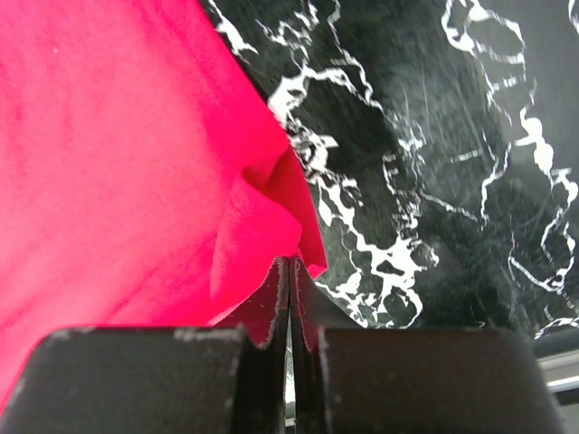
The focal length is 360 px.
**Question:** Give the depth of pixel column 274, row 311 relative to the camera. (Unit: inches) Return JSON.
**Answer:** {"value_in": 3.5}

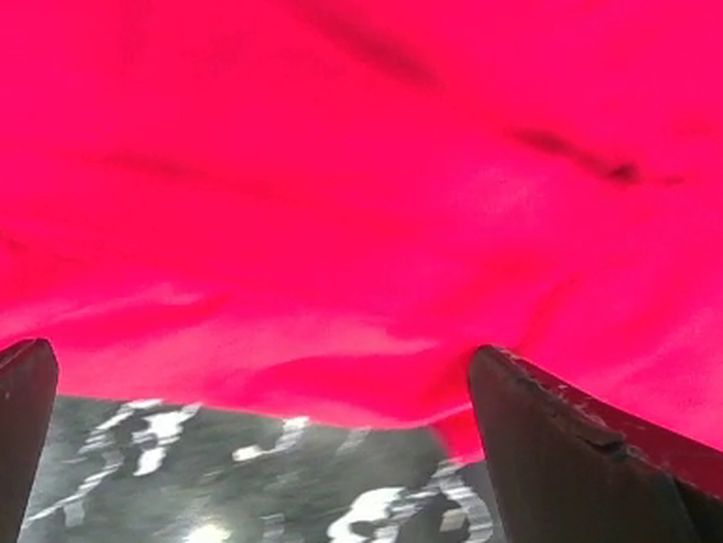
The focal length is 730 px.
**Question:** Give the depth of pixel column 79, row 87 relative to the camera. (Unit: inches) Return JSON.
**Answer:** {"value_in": 6.7}

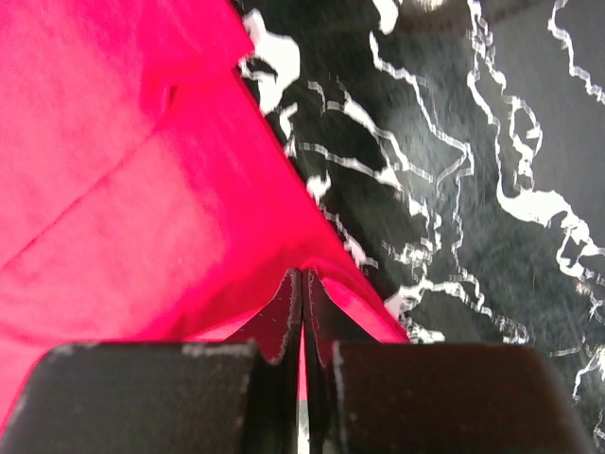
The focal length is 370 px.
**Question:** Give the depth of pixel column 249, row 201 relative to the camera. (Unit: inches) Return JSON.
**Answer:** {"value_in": 7.1}

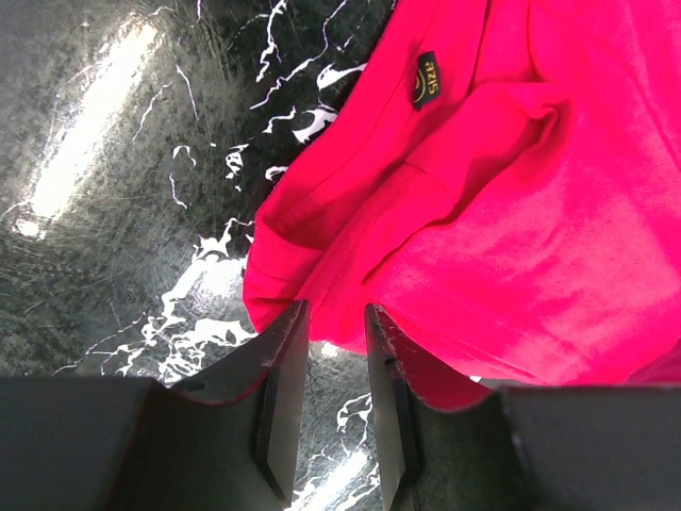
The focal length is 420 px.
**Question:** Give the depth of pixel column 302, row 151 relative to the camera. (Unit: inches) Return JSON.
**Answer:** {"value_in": 6.0}

